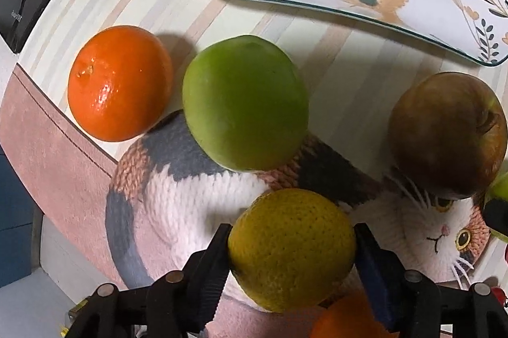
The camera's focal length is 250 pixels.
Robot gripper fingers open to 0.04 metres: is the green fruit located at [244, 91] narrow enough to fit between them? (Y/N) N
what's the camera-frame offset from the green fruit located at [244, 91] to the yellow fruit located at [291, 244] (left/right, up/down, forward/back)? right by 0.017 metres, then down by 0.055 metres, then forward by 0.002 metres
